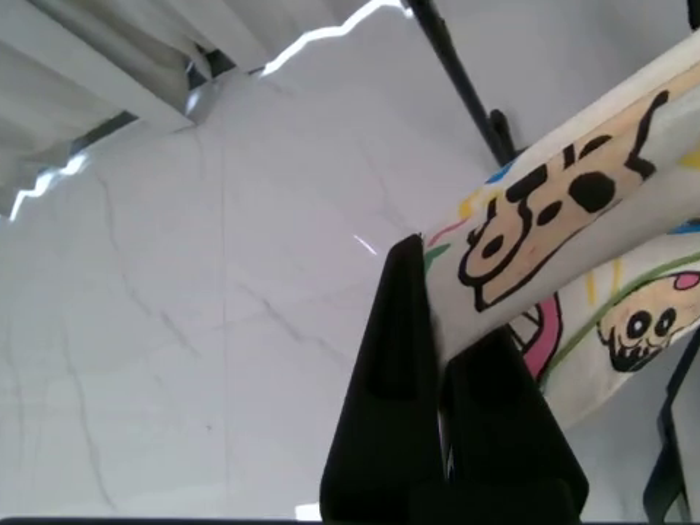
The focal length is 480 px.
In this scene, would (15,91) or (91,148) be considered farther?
(91,148)

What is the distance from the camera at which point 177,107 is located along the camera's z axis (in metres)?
1.639

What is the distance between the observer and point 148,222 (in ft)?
5.437

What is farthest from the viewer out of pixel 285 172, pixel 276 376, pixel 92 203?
pixel 92 203

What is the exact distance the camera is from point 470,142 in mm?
1156

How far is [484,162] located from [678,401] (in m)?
0.678

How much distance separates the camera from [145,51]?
1.504m

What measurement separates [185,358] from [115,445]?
13.51 inches

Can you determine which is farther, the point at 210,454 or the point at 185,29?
the point at 185,29

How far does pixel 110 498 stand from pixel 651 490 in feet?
4.575

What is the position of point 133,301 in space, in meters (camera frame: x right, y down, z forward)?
(-0.703, 0.127, 1.590)

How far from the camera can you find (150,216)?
1.656 meters

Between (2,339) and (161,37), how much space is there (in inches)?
51.44

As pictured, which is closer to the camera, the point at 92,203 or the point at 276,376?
the point at 276,376

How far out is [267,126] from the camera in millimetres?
1504

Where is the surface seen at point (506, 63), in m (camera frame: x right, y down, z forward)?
(0.397, -0.503, 1.166)

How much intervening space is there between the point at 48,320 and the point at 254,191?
38.06 inches

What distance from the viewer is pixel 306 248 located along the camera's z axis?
1308 mm

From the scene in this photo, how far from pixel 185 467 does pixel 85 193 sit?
115.9cm

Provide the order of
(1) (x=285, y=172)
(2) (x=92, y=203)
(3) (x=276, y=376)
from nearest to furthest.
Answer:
(3) (x=276, y=376)
(1) (x=285, y=172)
(2) (x=92, y=203)

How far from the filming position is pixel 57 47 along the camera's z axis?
1.349m

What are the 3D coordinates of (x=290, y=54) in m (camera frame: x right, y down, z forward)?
(-0.187, -0.671, 1.540)

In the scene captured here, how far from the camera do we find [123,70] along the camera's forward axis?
1.456 metres
